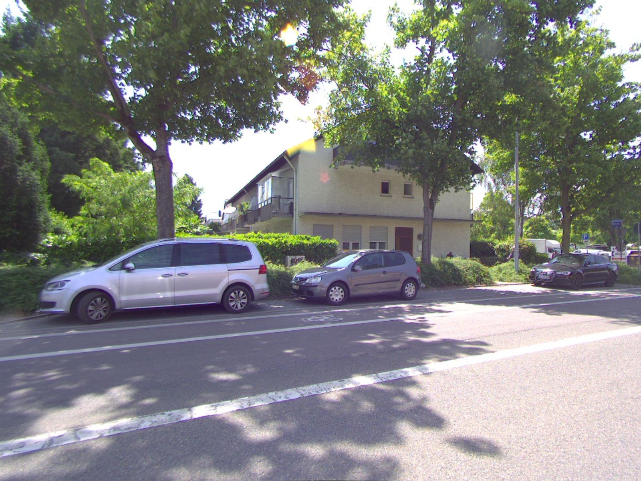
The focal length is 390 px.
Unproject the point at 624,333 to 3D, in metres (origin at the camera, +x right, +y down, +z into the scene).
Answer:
(5.10, 1.50, 6.41)

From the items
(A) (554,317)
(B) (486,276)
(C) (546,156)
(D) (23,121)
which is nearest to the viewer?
(A) (554,317)

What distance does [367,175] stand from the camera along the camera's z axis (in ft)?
78.2

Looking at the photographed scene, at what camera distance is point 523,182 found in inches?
920

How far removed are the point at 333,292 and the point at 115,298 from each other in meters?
5.13

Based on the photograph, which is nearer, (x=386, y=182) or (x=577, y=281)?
(x=577, y=281)

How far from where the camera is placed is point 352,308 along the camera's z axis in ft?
31.6

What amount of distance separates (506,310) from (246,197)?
32147 mm

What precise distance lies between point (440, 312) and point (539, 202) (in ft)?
74.6

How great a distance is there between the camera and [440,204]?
1008 inches

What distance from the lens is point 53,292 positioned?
7836mm

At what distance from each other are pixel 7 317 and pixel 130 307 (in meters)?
2.21

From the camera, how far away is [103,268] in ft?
26.8

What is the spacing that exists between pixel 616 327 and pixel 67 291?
1032 cm

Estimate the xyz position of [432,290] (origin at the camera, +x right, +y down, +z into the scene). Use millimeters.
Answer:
(3990, 1681, 13853)

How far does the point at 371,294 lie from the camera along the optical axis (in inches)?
493

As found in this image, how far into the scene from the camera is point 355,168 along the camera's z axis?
2355 centimetres

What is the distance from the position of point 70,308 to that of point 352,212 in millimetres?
15887

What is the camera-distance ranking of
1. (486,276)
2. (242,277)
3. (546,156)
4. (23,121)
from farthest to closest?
(546,156)
(486,276)
(23,121)
(242,277)

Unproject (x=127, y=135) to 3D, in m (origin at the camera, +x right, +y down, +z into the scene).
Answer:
(-5.54, -2.89, 11.57)

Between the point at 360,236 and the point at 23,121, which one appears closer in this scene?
the point at 23,121

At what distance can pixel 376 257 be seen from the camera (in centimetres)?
1309

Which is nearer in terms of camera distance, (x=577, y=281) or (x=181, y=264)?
(x=181, y=264)
